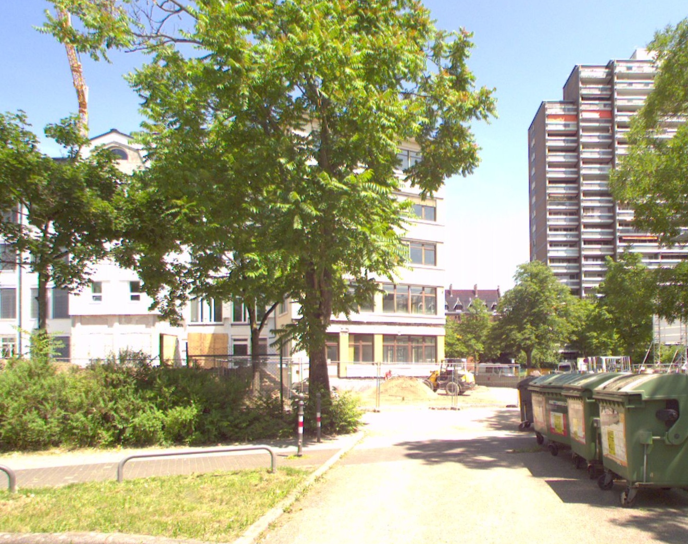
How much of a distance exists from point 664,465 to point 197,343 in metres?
43.9

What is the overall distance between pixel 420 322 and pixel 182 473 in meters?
36.0

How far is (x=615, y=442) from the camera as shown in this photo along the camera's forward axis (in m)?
5.17

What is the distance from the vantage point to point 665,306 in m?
14.0

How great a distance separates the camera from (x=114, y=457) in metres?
9.25

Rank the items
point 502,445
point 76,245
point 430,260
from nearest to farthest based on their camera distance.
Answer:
point 502,445
point 76,245
point 430,260

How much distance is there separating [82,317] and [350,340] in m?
21.4

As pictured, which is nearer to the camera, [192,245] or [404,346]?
[192,245]

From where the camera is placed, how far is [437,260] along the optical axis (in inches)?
1727

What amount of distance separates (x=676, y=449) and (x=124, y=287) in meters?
43.9

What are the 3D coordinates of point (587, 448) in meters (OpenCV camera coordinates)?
(3.34, 2.34, 6.23)

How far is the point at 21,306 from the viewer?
48394 millimetres

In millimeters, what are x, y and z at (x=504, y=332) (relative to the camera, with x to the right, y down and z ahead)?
(16799, 5973, 50526)

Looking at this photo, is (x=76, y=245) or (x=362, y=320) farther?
(x=362, y=320)

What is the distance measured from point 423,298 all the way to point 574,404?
119 feet

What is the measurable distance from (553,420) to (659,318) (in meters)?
10.2

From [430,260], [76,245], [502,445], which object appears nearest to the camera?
[502,445]

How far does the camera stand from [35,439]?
1019 centimetres

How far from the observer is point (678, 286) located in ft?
51.6

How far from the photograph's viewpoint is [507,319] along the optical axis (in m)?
54.7

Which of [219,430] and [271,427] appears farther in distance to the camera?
[271,427]

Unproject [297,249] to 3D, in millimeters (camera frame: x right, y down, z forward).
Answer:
(-816, -390, 10233)

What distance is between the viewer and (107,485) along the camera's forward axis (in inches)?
261
